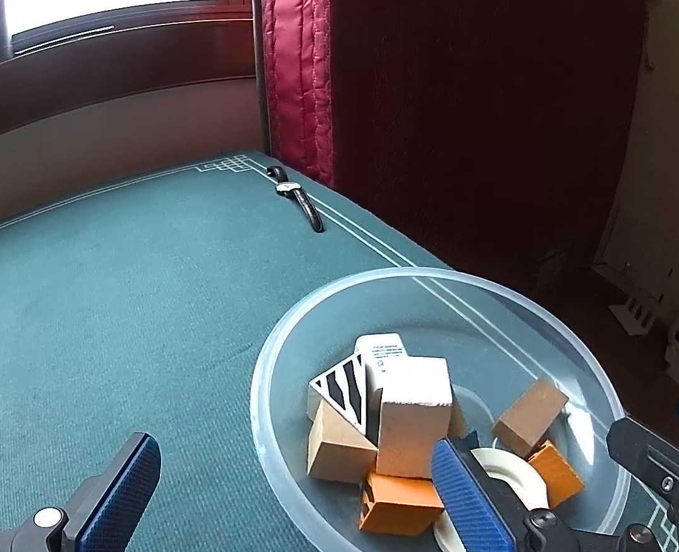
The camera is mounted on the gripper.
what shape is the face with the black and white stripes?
a triangle
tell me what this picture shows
a clear round bowl of toy-like blocks sits on a green patterned surface, with a black strap-like item near the far corner and gripper fingers along the bottom edge.
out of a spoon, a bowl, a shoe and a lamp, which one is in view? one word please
bowl
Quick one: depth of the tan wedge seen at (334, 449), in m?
0.168
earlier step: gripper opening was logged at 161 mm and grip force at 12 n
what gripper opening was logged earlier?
the gripper opening was logged at 161 mm.
